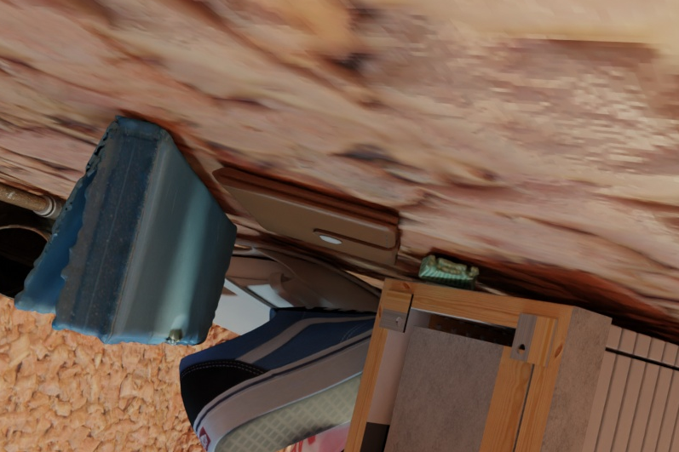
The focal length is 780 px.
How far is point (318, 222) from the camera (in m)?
0.397
